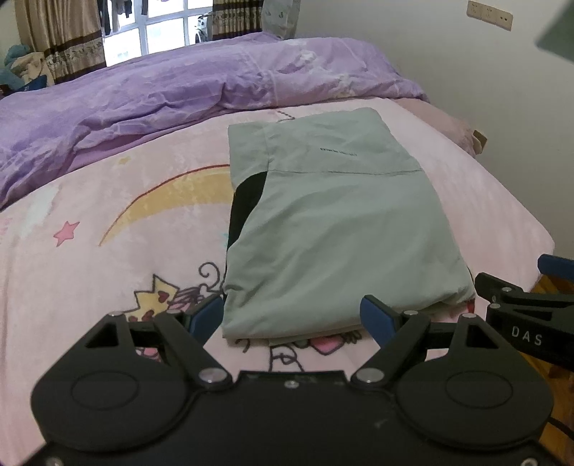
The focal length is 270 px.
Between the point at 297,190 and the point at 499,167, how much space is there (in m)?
1.24

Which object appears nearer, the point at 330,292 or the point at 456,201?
the point at 330,292

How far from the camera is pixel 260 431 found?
0.04m

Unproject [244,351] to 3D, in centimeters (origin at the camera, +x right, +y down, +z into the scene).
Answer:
(-5.1, 12.4, 25.9)

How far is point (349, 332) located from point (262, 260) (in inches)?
4.95

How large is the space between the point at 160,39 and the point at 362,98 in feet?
11.73

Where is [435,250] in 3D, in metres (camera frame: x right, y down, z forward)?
(0.170, 0.020, 0.289)

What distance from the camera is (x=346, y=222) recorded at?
31.5 centimetres

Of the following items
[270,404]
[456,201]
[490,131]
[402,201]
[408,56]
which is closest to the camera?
[270,404]

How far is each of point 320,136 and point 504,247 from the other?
15.67 inches

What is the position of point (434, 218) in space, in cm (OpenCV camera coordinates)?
(18.5, -2.0, 31.6)

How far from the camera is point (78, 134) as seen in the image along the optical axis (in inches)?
17.87

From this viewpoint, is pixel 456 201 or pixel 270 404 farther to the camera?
pixel 456 201

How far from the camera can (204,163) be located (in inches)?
18.37

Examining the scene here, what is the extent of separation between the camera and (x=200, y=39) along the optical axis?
2.20 metres

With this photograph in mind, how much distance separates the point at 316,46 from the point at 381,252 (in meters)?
0.87

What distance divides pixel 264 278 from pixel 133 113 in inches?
21.68

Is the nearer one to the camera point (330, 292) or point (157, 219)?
point (330, 292)

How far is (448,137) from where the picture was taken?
671 mm

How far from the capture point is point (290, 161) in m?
0.39

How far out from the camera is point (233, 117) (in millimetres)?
587

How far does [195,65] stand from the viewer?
2.217ft

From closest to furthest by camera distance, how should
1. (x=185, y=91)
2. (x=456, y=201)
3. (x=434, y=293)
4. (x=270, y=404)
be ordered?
(x=270, y=404), (x=434, y=293), (x=456, y=201), (x=185, y=91)
